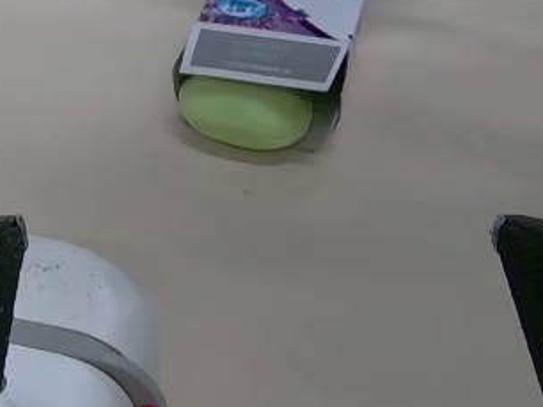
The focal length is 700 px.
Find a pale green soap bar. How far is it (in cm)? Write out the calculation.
Pixel: (249, 116)
Endpoints: (179, 105), (309, 125)
Size in the image = √((309 − 179)² + (125 − 105)²) = 132 px
Real size ≈ 4.9 cm
Distance = focal length × real size / size in the image = 700 × 4.9 / 132 = 26.0 cm
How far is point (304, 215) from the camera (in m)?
0.233
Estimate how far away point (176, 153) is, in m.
0.259
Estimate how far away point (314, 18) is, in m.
0.273
